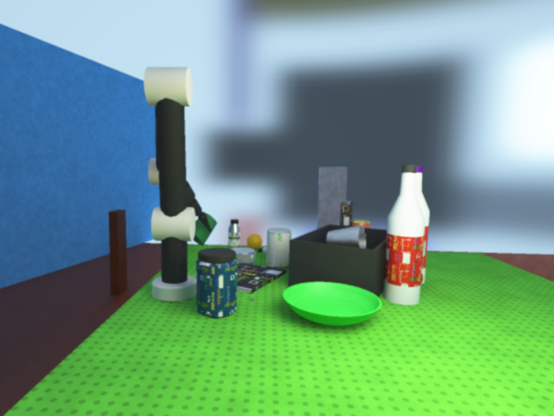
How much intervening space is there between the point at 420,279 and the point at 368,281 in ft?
0.382

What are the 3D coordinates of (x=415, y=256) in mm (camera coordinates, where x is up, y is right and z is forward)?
(-105, 295, 790)

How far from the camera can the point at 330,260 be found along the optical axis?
81.9 centimetres

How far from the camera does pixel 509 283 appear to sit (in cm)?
98.9

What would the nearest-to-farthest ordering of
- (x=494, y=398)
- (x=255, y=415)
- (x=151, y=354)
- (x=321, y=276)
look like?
(x=255, y=415)
(x=494, y=398)
(x=151, y=354)
(x=321, y=276)

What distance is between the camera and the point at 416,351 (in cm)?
59.6

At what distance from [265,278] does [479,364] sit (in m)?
0.488

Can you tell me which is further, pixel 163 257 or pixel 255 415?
pixel 163 257

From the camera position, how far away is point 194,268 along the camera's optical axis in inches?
39.84

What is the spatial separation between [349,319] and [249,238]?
67.4 centimetres

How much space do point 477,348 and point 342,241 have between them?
0.386 metres

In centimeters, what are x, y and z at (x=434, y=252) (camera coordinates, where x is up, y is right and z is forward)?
(-16.3, 56.0, 132.5)

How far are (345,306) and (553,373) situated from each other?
33.4 centimetres

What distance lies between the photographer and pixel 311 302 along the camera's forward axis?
2.519ft

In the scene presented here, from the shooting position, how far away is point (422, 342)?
62.6 centimetres

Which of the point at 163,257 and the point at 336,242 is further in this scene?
the point at 336,242

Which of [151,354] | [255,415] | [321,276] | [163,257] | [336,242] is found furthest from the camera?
[336,242]

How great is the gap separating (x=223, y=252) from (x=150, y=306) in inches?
7.79

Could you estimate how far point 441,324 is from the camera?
0.704 meters

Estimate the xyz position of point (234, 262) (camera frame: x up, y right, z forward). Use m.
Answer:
(-0.107, -0.084, 0.694)

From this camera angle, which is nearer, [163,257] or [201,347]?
[201,347]

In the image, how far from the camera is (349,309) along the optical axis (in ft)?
2.445

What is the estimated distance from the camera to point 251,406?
1.425 ft
